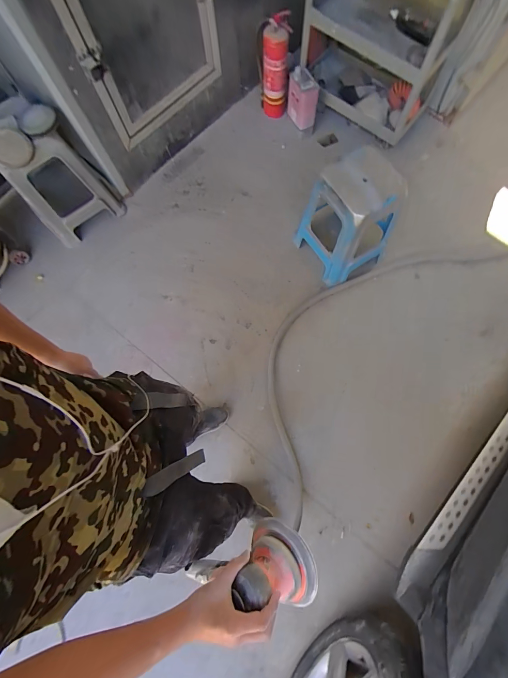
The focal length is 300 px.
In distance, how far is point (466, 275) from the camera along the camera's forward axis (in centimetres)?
153.0

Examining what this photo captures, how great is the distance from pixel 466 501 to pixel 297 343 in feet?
3.04

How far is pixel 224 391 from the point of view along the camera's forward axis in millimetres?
1413

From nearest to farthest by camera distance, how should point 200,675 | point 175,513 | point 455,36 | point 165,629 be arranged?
point 165,629 < point 175,513 < point 200,675 < point 455,36

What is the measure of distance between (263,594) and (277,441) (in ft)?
3.05

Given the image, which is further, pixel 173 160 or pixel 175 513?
pixel 173 160

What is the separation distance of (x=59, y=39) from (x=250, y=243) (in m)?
0.96

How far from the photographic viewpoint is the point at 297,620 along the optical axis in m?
1.12

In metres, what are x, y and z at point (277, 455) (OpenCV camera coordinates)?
(0.118, 0.541, 1.319)

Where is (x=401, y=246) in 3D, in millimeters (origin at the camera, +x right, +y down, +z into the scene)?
(797, -481, 1555)

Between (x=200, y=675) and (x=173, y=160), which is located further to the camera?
(x=173, y=160)

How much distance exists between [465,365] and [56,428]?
1724mm

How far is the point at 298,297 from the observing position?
1.53m

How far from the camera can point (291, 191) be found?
66.91 inches

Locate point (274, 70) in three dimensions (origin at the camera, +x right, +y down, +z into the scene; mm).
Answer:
(125, -1383, 1656)

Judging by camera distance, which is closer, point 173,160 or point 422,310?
point 422,310

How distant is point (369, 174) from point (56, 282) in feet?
4.92

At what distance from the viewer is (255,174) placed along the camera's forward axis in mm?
1745

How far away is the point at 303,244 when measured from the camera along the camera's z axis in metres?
1.56

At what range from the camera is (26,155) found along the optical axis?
1289 mm

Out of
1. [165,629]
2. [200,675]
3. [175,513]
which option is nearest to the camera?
[165,629]

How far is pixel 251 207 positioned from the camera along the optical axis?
1700 mm

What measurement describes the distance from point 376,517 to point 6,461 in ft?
4.58
